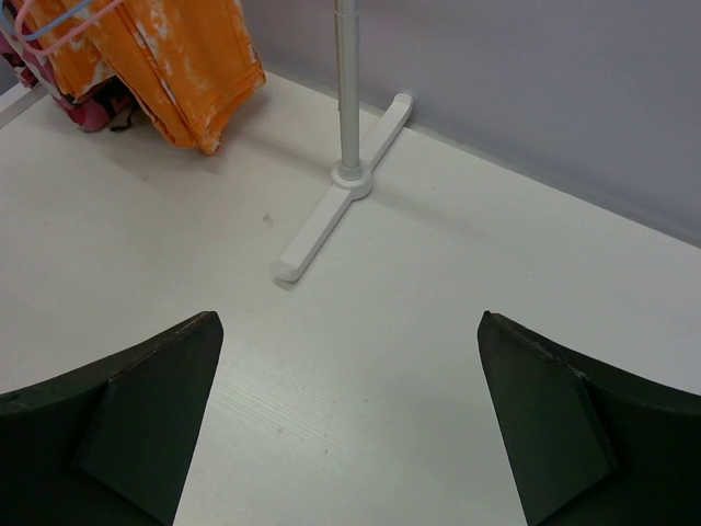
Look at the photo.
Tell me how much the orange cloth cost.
Can't tell from the photo.
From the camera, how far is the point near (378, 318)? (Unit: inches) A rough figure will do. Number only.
21
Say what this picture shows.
It shows a gripper's view of a white surface with the foot of a metal-poled stand and some colourful hanging fabrics near a pale wall.
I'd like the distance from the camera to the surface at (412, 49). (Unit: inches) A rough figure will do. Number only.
24
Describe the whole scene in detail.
A white stand with a metal pole and a long, narrow foot rests on a plain white surface beside a pale greyish-purple wall. At the upper left, orange cloth with pale patches hangs next to a pink and dark patterned fabric, with pink and blue hanger-like loops in front. Two dark gripper fingers reach in from the lower left and lower right corners.
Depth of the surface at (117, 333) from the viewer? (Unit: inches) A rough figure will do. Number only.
20
